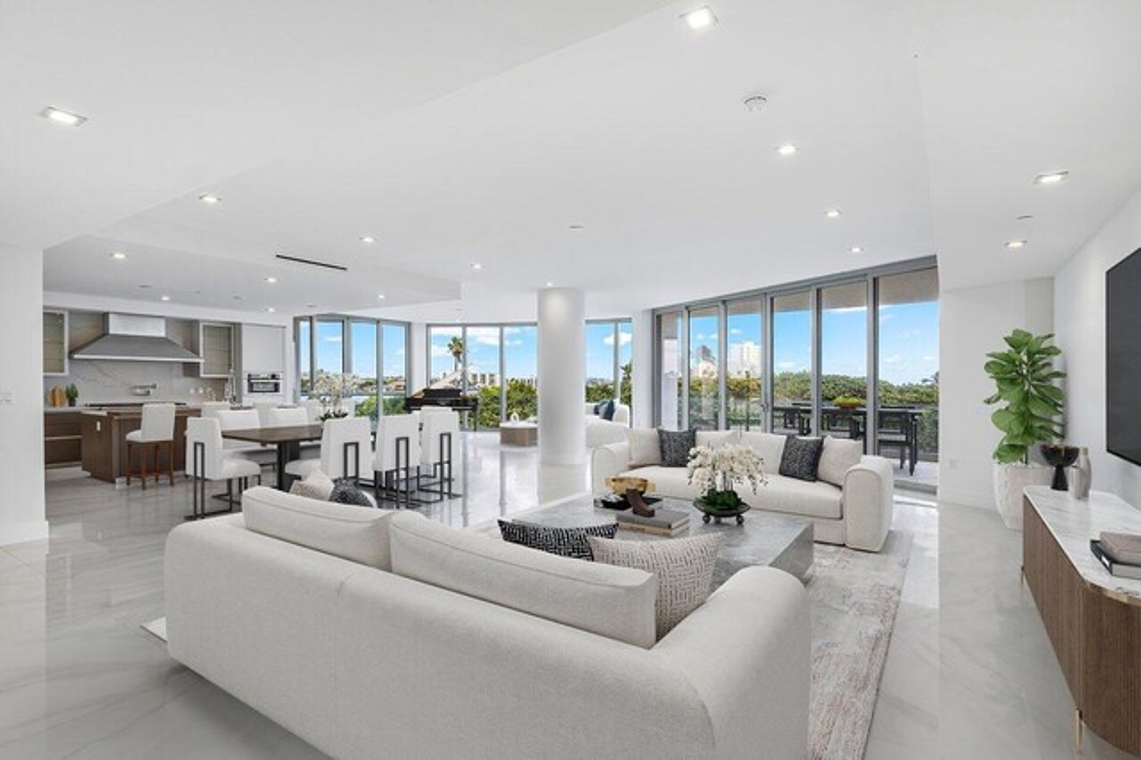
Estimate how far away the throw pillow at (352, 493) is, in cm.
274.2
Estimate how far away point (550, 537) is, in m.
1.968
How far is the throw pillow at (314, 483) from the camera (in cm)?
286.9
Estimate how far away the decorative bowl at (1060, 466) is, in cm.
369.1
